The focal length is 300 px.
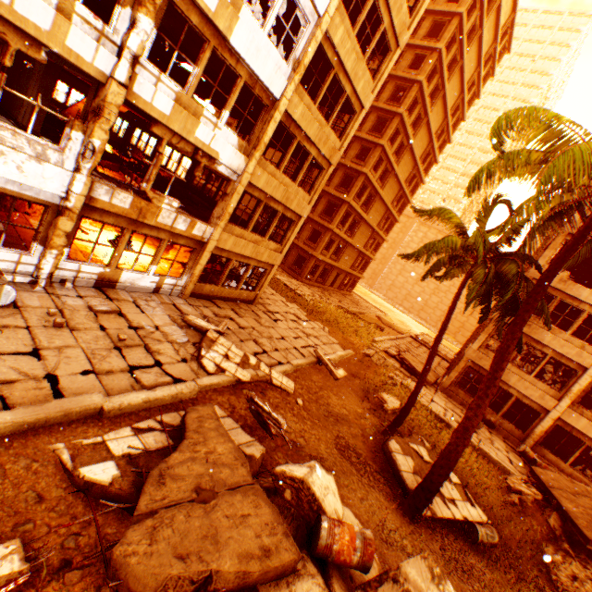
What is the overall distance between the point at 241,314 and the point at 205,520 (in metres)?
11.0

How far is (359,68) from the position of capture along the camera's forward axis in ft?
42.5

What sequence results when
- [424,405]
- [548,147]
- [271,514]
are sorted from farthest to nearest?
[424,405], [548,147], [271,514]

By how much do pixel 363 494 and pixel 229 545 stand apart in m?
4.89

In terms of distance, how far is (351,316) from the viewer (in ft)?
77.4

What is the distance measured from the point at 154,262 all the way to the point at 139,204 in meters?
2.39

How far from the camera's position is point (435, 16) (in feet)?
88.5

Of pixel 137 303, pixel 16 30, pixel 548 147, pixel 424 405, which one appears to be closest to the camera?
pixel 16 30

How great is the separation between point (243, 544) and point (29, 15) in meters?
10.1

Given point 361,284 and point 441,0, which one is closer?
point 441,0

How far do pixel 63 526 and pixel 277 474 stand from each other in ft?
10.0

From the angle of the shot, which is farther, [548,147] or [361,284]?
[361,284]

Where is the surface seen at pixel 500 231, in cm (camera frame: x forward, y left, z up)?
(1049, -726, 228)

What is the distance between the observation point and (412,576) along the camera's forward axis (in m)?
4.25

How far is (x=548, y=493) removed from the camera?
12180mm

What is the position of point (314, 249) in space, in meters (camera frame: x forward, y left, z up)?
(31.00, -1.99, 4.89)

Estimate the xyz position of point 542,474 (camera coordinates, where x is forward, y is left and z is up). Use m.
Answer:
(13.13, -10.94, -7.90)

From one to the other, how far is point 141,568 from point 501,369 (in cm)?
850

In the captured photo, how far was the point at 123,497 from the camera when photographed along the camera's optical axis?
456 centimetres

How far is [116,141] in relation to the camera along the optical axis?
25438 millimetres

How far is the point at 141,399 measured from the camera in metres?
6.58

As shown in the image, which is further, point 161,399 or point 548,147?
point 548,147

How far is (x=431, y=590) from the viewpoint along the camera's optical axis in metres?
4.23
